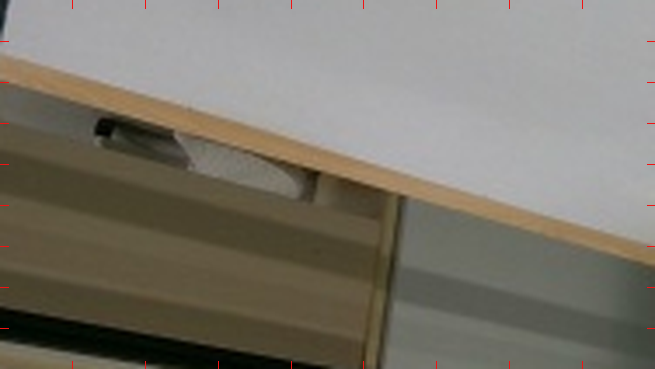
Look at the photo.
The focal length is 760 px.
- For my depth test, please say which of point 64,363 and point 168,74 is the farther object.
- Point 64,363.
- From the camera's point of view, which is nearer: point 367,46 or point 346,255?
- Point 367,46.
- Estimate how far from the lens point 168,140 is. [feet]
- 7.3 feet.
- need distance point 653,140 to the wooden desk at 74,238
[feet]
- 4.0 feet.
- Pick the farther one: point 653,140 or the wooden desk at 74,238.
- The wooden desk at 74,238.
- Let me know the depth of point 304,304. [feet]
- 5.1 feet.
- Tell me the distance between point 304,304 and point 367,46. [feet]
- 4.1 feet.
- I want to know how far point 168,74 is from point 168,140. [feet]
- 6.1 feet.
